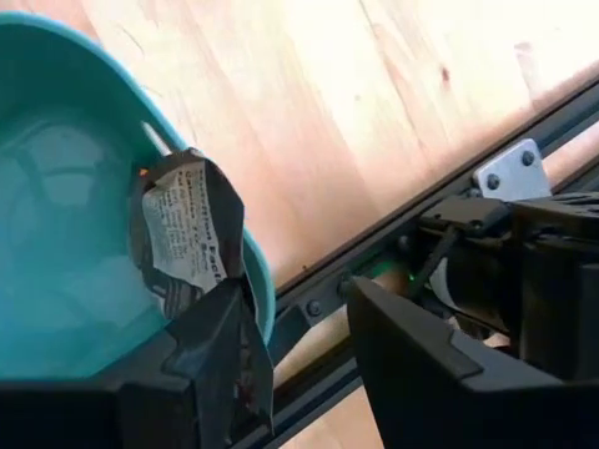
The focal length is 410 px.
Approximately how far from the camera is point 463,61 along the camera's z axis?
10.57 inches

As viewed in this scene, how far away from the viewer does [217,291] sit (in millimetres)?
91

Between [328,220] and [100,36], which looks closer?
[100,36]

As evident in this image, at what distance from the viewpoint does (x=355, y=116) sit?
246 mm

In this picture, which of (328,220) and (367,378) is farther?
(328,220)

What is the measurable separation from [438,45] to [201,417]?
0.867ft

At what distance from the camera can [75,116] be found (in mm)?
186

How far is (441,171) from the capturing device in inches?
10.75

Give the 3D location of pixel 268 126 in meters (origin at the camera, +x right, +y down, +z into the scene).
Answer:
(-0.018, -0.055, 0.227)

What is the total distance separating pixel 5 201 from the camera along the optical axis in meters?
0.181

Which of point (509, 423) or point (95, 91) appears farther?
point (95, 91)

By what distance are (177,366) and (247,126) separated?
0.181m

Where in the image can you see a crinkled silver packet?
(186, 237)

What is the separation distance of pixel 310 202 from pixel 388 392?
0.163 metres

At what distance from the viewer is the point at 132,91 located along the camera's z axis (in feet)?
0.429

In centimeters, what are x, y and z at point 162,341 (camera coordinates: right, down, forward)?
(-2.3, 2.0, 6.6)

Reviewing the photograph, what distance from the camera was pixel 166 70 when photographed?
0.669ft

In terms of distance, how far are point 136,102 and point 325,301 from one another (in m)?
0.146
